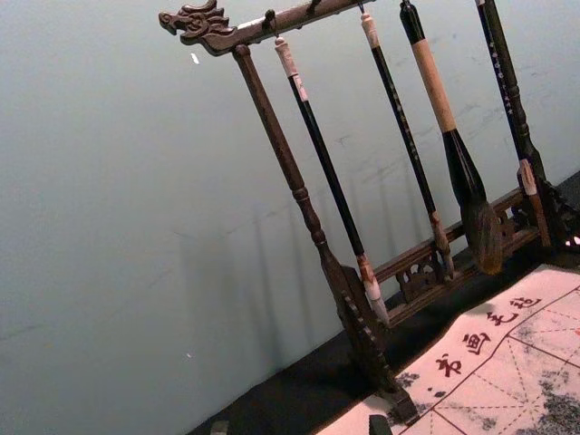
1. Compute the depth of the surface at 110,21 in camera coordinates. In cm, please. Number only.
31.0
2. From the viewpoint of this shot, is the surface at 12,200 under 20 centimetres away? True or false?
false
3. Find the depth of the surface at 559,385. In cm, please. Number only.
19.3
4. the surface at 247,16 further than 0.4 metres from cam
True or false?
false
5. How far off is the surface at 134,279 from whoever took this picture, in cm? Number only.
35.0
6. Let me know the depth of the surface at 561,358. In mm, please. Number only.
205
